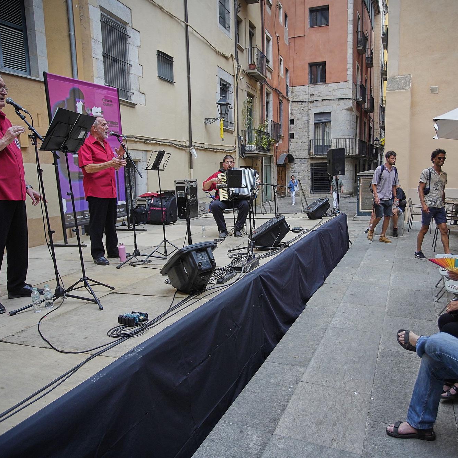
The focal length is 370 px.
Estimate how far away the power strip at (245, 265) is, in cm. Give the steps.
Endpoints: (231, 264), (259, 264)
Physical size ≈ 30.8 cm
Size in the image = 259 - 231 = 28 px
Depth = focal length * physical size / size in the image = 370 * 30.8 / 28 = 407.0 cm
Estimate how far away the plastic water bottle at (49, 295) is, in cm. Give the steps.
Endpoints: (47, 284), (50, 309)
Physical size ≈ 21.7 cm
Size in the image = sqrt((50 - 47)^2 + (309 - 284)^2) = 25 px
Depth = focal length * physical size / size in the image = 370 * 21.7 / 25 = 321.2 cm
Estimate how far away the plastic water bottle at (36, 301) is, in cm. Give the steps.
Endpoints: (34, 287), (37, 312)
Physical size ≈ 21.3 cm
Size in the image = sqrt((37 - 34)^2 + (312 - 287)^2) = 25 px
Depth = focal length * physical size / size in the image = 370 * 21.3 / 25 = 315.2 cm
